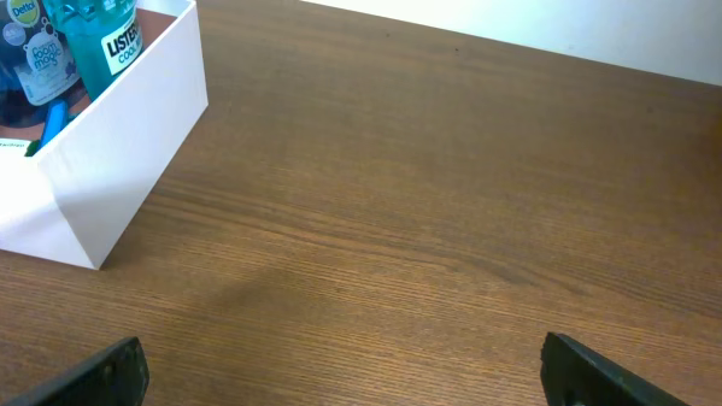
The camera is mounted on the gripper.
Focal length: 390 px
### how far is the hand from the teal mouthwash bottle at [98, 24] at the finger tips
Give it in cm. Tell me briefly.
Around 24.7 cm, I'd say.

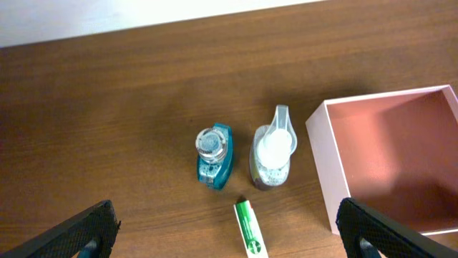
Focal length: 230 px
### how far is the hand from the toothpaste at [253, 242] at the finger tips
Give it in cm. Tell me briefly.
Around 25.3 cm, I'd say.

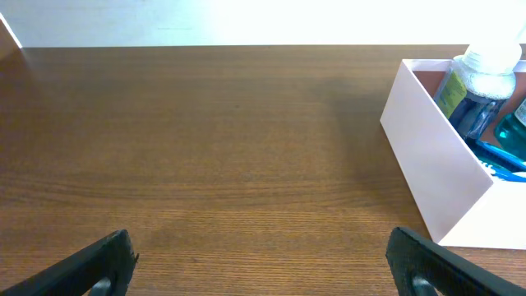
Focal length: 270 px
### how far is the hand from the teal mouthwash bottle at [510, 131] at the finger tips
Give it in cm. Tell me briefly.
Around 39.3 cm, I'd say.

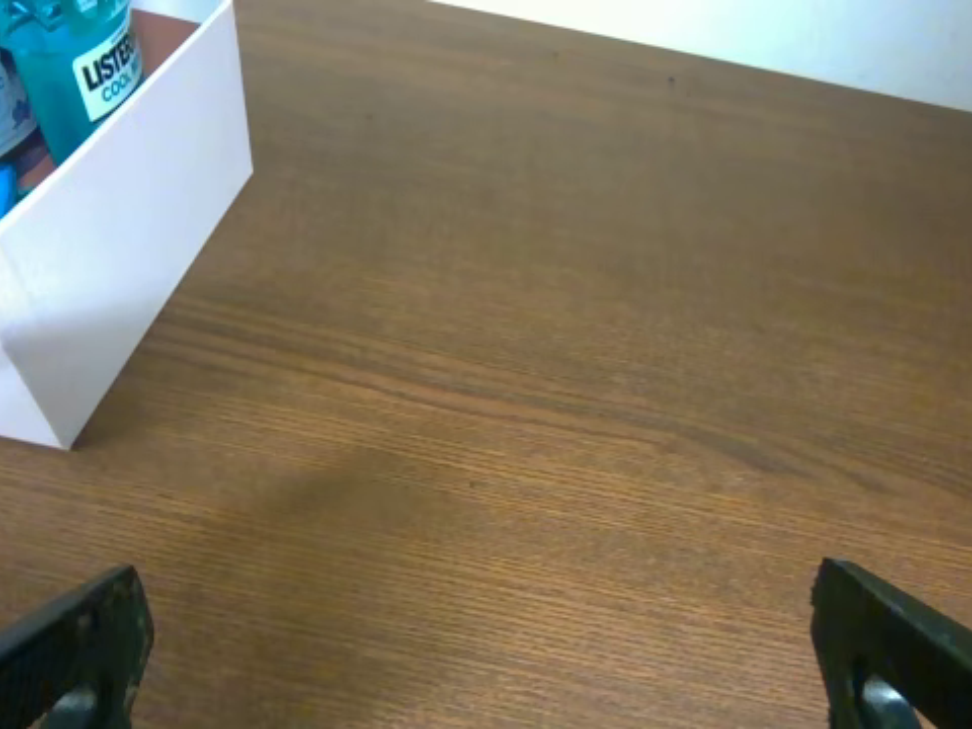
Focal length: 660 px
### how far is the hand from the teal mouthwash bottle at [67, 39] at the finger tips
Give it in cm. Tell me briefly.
Around 24.7 cm, I'd say.

